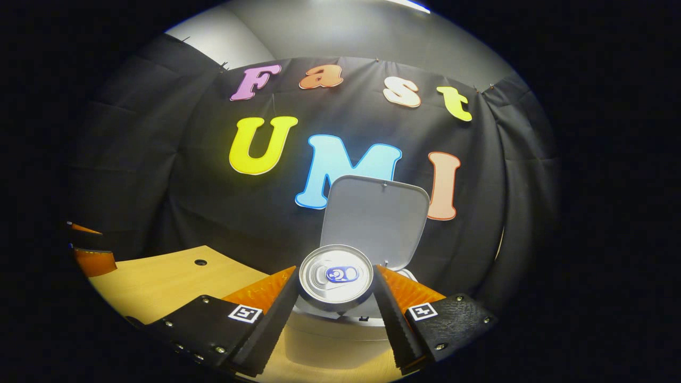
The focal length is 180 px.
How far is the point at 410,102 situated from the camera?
587mm

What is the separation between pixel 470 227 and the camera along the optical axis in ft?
1.732

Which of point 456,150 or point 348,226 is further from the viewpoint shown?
point 456,150

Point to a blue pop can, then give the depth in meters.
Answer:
(335, 276), 0.125 meters

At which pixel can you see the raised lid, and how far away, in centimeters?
(375, 218), 30.9 centimeters

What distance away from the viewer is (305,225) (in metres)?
0.571

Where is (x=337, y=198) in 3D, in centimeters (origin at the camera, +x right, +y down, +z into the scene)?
(0.0, 0.6, 30.6)

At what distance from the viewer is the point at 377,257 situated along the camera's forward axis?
317 millimetres

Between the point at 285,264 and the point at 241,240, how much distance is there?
0.212 metres

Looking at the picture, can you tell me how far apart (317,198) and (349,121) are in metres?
0.361

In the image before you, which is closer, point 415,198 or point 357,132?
point 415,198

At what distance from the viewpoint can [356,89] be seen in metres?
0.609

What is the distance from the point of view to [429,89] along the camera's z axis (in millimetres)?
584

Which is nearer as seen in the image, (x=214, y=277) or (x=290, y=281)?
(x=290, y=281)

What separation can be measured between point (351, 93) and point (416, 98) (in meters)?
0.299

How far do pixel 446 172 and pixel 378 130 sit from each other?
1.070 feet

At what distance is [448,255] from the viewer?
535 mm

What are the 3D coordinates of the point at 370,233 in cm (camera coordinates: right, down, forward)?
(6.3, 8.3, 31.4)

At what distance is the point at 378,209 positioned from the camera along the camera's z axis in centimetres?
30.5
